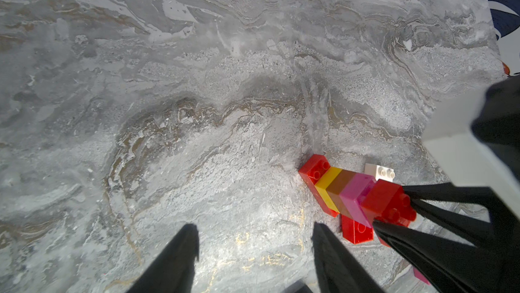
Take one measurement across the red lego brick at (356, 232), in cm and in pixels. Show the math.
Physical size ≈ 3.9 cm
Edges: (342, 226), (371, 240)
Size in the image = √((371 − 342)² + (240 − 226)²) = 32 px
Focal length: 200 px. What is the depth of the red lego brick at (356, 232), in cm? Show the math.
Depth = focal length × physical size / size in the image = 200 × 3.9 / 32 = 24.4 cm
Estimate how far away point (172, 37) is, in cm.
20.7
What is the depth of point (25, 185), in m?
0.161
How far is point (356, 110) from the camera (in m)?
0.287
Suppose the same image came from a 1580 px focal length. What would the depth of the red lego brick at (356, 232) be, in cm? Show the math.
Depth = focal length × physical size / size in the image = 1580 × 3.9 / 32 = 192.6 cm
